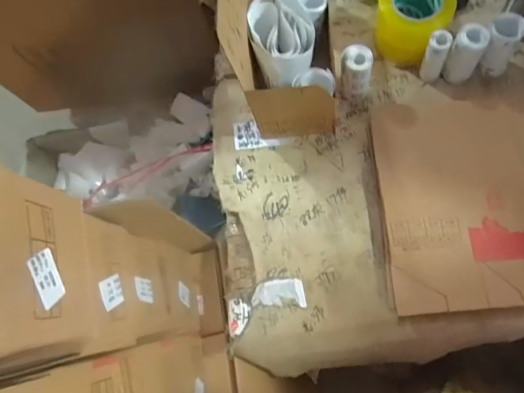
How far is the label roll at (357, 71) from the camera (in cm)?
67.7
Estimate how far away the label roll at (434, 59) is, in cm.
68.5
